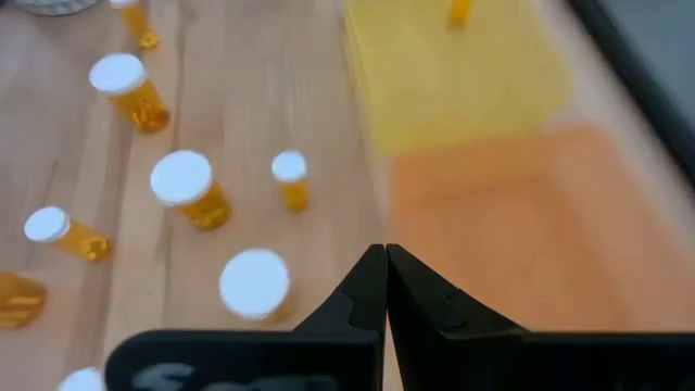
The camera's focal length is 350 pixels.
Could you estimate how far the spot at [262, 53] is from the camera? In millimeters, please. It's about 410mm away.
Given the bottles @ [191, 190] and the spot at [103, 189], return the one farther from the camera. It's the spot at [103, 189].
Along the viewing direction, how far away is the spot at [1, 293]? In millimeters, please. Looks like 251mm.
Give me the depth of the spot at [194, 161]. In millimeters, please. Approximately 269mm.
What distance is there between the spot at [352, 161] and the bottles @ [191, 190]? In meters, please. Roughly 0.151m in a straight line.
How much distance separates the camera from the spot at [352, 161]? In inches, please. About 13.6in from the camera.
